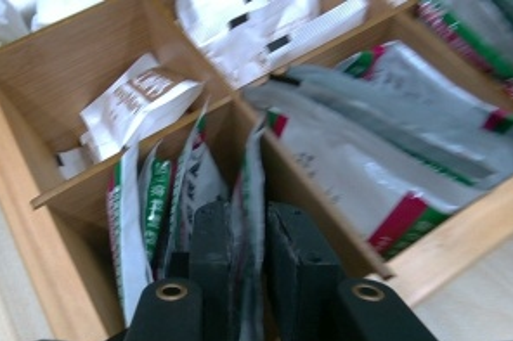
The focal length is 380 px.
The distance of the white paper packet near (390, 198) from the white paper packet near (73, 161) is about 149 mm.
